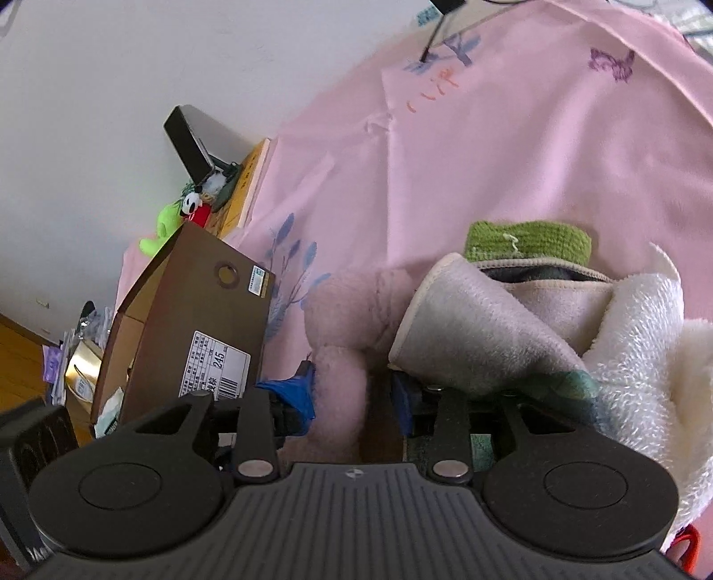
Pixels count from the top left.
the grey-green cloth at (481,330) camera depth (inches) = 3.4
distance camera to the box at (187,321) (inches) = 9.7
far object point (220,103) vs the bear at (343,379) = point (220,103)
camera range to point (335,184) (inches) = 13.1
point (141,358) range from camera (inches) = 8.1
